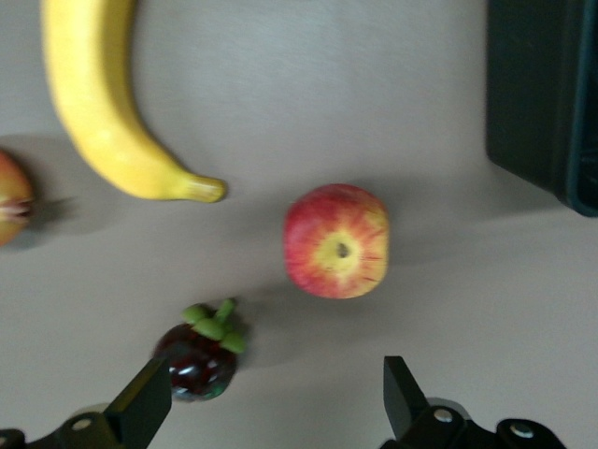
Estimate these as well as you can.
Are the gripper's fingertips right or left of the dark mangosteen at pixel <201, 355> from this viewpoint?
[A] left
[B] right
[B]
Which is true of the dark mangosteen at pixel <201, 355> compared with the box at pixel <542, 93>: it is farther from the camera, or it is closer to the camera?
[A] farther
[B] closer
[A]
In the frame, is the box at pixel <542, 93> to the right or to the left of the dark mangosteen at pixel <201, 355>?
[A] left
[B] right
[B]
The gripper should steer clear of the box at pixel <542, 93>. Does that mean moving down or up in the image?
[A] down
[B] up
[A]
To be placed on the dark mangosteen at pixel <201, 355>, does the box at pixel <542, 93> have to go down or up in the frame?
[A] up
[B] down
[B]
